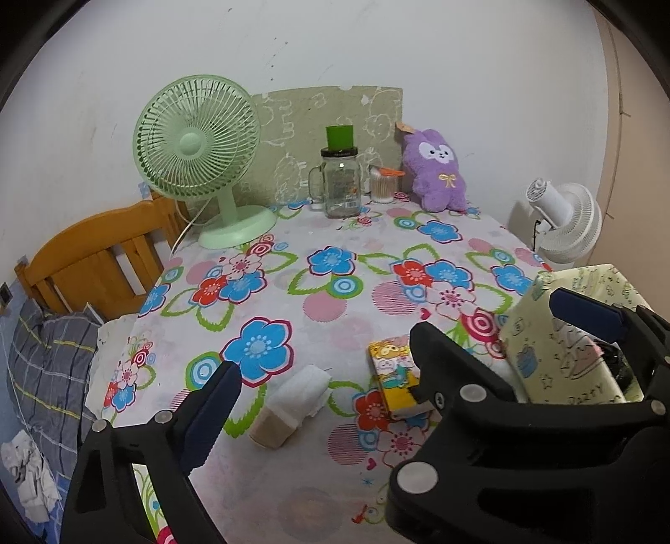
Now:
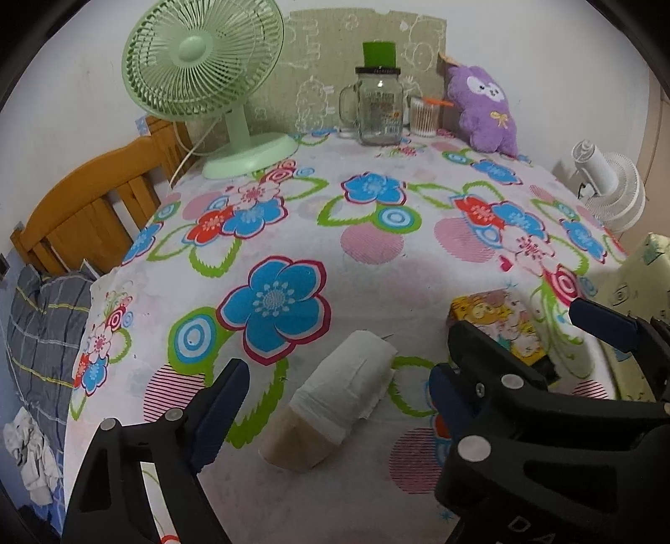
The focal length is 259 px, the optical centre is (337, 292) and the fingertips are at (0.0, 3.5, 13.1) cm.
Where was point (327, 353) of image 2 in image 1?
[288, 379]
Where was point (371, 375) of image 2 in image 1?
[314, 391]
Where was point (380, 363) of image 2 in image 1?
[320, 384]
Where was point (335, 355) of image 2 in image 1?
[292, 379]
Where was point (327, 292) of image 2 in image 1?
[292, 342]
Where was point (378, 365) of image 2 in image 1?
[318, 385]
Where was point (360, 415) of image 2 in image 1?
[308, 414]
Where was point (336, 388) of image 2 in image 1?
[292, 396]
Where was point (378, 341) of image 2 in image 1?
[320, 371]
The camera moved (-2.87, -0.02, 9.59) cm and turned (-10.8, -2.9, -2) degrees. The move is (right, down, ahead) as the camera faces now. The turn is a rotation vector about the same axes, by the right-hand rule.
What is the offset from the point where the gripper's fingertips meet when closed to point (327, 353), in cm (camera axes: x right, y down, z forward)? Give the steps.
Match in image 1: (288, 379)
Lens distortion: too large to triangulate
Estimated depth ≈ 15.4 cm
Right of the camera = (x − centre x) × depth / focal length = (327 − 337) × 15.4 / 259 = -0.6 cm
Down from the camera = (y − centre y) × depth / focal length = (353 − 292) × 15.4 / 259 = 3.6 cm
Offset = (right, down, depth) − fingertips = (-0.6, 3.6, 15.4) − (0.0, 3.5, 13.1) = (-0.6, 0.1, 2.3) cm
Would the fingertips close on that exact spot? no
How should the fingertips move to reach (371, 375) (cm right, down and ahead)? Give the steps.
Match in image 1: (314, 391)
Lens distortion: too large to triangulate
Estimated depth ≈ 12.4 cm
Right of the camera = (x − centre x) × depth / focal length = (371 − 337) × 12.4 / 259 = 1.6 cm
Down from the camera = (y − centre y) × depth / focal length = (375 − 292) × 12.4 / 259 = 4.0 cm
Offset = (right, down, depth) − fingertips = (1.6, 4.0, 12.4) − (0.0, 3.5, 13.1) = (1.6, 0.5, -0.7) cm
Would the fingertips close on that exact spot? yes
